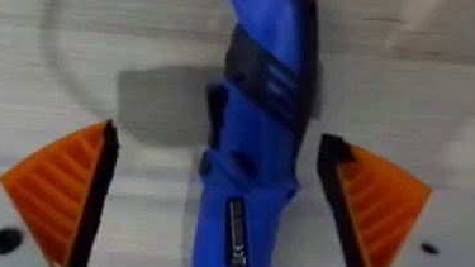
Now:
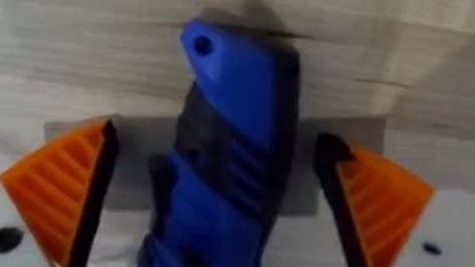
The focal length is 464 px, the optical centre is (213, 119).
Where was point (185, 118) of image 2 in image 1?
[232, 51]
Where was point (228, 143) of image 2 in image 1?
[266, 66]
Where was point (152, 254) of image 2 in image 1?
[211, 161]
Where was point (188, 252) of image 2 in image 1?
[238, 155]
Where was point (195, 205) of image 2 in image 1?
[243, 117]
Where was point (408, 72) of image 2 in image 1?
[405, 10]
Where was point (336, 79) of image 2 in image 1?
[348, 19]
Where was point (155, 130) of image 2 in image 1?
[207, 70]
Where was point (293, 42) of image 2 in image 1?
out of view
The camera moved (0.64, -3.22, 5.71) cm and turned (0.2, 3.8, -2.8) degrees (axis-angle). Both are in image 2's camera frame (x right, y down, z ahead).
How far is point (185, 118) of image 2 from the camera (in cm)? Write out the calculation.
Match in image 1: (232, 51)
Lens distortion: small
Corrected for the turn = (232, 51) rotated by (-0.2, -3.8, 2.8) degrees = (204, 53)
Shift in y = 53 − 118 = -65 px
Pixels from centre = 53 − 119 = -66 px
Depth = (focal length × move down − pixels from centre × move ahead) / shift = (464 × (-3.22) − (-66) × 5.71) / (-65) = (-1494.08 − (-376.86)) / (-65) = -1117.22 / (-65) = 17.2 cm
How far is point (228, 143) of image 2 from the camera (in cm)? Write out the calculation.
Match in image 1: (266, 66)
Lens distortion: small
Corrected for the turn = (266, 66) rotated by (-0.2, -3.8, 2.8) degrees = (237, 70)
Shift in y = 70 − 143 = -73 px
Pixels from centre = 70 − 119 = -49 px
Depth = (focal length × move down − pixels from centre × move ahead) / shift = (464 × (-3.22) − (-49) × 5.71) / (-73) = (-1494.08 − (-279.79)) / (-73) = -1214.29 / (-73) = 16.6 cm
